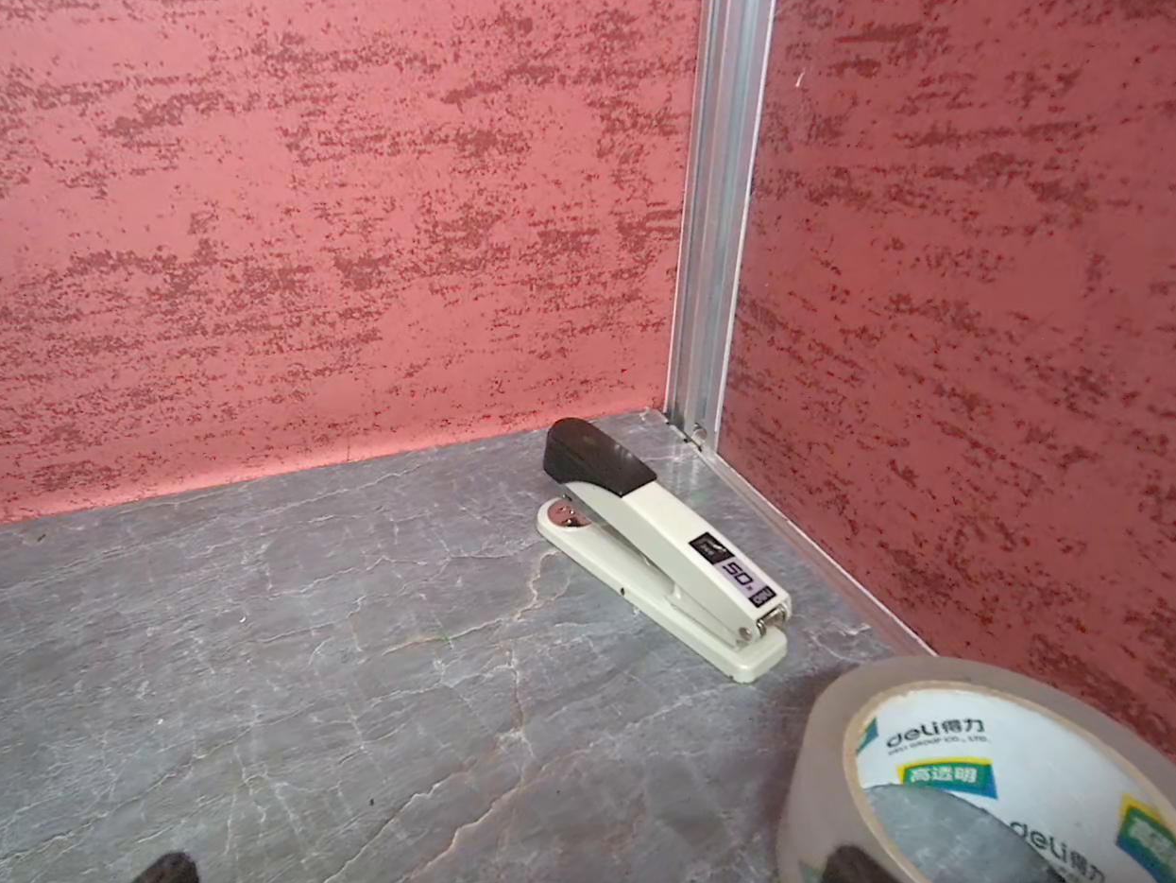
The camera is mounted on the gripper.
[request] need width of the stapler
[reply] 5.5 cm
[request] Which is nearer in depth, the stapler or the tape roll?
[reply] the tape roll
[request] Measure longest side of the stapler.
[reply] 14.8 cm
